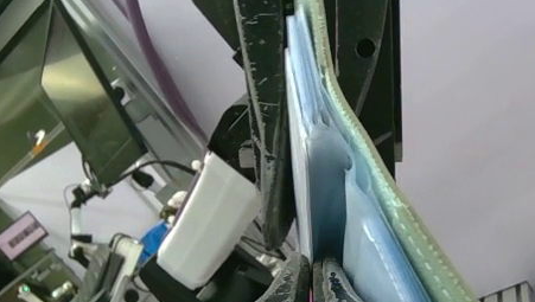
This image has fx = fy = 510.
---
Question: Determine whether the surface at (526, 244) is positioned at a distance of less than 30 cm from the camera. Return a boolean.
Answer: false

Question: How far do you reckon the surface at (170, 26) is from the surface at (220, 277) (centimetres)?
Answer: 38.7 cm

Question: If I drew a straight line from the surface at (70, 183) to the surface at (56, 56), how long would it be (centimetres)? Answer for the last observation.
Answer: 318.0 cm

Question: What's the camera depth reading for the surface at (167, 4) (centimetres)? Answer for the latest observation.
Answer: 73.9 cm

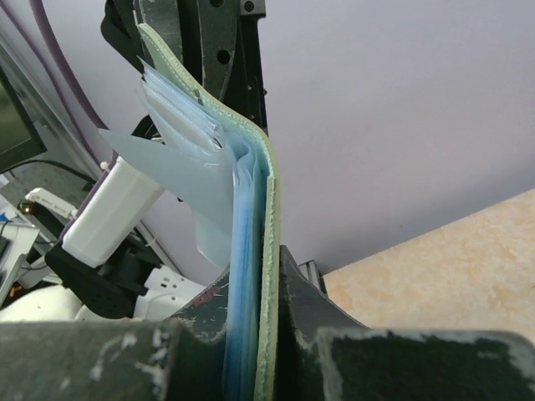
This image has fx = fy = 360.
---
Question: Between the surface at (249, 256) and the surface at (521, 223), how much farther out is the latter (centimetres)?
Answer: 56.1 cm

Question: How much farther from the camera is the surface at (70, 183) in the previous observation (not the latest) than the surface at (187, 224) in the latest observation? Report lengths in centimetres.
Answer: 293.9 cm

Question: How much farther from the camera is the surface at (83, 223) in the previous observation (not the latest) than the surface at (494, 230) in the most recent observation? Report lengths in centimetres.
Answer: 305.5 cm

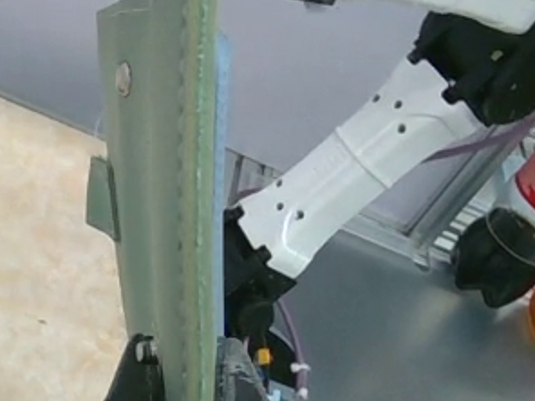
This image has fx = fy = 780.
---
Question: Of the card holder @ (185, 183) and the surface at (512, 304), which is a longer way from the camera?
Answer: the surface at (512, 304)

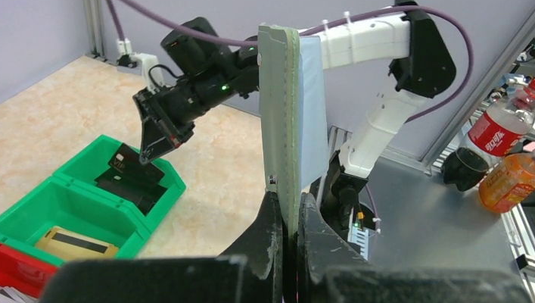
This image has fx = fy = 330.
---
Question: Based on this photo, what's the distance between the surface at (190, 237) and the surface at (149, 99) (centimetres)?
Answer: 26.6 cm

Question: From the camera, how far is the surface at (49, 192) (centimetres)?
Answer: 54.9 cm

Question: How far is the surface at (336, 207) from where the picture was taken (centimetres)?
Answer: 66.4 cm

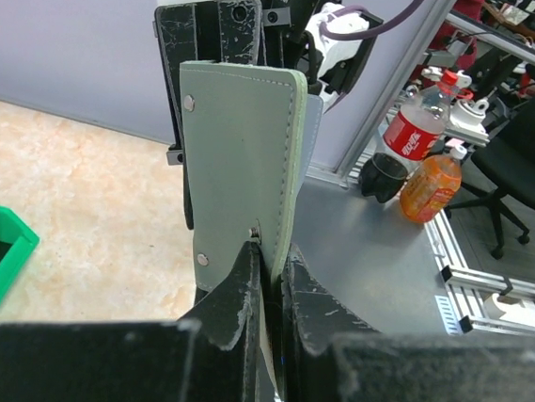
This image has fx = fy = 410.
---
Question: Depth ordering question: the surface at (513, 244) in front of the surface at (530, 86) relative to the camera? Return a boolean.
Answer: true

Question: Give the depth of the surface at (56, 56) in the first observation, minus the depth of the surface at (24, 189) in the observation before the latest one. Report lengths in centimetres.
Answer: 13.0 cm

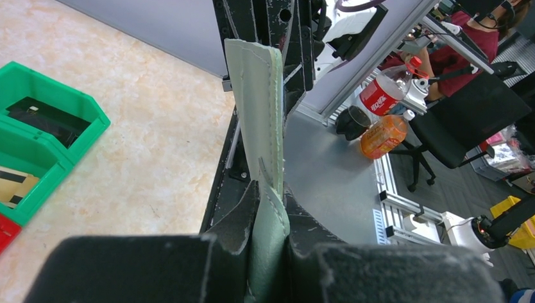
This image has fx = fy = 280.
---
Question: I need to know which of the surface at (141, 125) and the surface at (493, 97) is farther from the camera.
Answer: the surface at (493, 97)

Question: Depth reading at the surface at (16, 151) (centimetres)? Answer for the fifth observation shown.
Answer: 74.3 cm

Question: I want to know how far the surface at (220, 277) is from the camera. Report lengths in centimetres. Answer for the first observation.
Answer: 52.4 cm

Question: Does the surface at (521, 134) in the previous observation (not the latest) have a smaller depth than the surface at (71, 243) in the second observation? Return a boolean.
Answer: false

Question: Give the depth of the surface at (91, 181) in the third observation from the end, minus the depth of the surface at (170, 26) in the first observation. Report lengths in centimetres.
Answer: -12.3 cm

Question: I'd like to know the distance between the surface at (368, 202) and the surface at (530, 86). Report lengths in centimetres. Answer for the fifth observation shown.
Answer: 334.3 cm

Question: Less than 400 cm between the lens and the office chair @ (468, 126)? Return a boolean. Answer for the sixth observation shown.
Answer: true

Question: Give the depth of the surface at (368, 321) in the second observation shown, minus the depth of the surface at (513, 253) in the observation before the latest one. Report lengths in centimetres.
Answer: -196.5 cm

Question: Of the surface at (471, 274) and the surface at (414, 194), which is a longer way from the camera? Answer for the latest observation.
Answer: the surface at (414, 194)

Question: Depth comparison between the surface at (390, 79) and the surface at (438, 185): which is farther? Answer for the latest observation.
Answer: the surface at (438, 185)

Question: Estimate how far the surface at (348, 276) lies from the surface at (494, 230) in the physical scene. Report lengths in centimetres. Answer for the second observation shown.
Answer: 28.9 cm

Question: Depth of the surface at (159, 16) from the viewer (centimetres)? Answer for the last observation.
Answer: 80.4 cm

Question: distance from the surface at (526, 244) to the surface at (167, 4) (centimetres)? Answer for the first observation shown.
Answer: 60.6 cm

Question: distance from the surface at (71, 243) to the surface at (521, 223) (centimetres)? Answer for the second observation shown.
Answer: 73.0 cm

